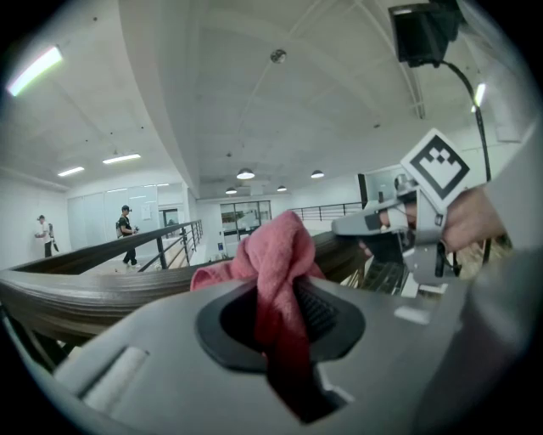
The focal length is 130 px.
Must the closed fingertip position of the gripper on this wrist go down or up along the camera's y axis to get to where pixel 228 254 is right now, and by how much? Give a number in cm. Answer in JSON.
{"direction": "down", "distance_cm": 256.5}

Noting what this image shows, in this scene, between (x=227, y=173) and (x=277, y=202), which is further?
(x=277, y=202)

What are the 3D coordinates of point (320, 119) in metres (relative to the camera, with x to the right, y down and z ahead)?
(1.449, -2.791, 3.219)

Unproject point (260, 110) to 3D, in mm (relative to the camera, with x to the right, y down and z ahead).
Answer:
(-316, -2606, 2745)

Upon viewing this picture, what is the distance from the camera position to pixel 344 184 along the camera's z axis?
5311mm

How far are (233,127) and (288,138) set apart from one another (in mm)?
2004

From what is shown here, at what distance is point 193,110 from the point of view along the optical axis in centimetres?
204.2

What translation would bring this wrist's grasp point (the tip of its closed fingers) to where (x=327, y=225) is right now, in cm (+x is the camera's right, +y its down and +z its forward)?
(281.3, 67.0, 612.1)

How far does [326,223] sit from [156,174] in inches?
305.19

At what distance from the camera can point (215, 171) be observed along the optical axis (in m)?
5.784

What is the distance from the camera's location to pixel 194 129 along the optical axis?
2.903 m

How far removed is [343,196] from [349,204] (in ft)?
1.671

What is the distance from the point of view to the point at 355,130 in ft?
11.546

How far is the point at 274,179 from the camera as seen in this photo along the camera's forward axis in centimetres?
806.7

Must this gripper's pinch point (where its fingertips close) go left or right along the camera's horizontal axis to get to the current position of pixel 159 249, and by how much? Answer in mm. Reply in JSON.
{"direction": "left", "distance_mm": 1064}

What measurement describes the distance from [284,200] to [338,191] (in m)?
4.252

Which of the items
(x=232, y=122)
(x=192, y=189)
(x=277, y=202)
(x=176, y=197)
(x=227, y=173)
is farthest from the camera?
(x=277, y=202)

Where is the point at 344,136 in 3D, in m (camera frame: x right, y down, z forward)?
(2.723, -2.826, 3.988)

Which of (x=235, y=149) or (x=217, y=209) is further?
(x=217, y=209)

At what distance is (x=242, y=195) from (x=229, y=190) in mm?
1883

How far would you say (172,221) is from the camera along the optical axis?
19.256 feet

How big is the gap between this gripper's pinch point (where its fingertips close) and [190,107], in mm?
3041

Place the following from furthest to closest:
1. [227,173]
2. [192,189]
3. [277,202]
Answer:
[277,202], [227,173], [192,189]

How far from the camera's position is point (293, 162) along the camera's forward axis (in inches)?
245.95

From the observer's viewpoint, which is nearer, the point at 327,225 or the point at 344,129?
the point at 344,129

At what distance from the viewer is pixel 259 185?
6377 mm

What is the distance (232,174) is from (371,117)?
6537mm
